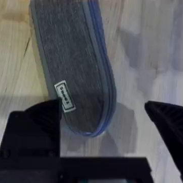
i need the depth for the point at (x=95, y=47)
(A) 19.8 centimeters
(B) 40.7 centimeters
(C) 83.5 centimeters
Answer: (A)
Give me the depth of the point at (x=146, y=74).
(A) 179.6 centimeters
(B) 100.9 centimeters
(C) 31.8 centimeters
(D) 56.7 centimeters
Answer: (C)
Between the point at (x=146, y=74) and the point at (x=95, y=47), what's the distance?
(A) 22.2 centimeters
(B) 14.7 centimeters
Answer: (B)
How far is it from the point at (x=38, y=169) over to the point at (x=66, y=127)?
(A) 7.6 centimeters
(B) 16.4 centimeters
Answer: (B)
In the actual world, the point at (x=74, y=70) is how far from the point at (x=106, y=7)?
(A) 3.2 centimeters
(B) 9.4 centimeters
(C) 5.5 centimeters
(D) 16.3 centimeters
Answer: (D)
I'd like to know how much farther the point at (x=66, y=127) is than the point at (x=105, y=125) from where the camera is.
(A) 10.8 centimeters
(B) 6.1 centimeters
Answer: (B)
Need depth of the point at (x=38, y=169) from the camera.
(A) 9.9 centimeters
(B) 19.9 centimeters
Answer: (A)
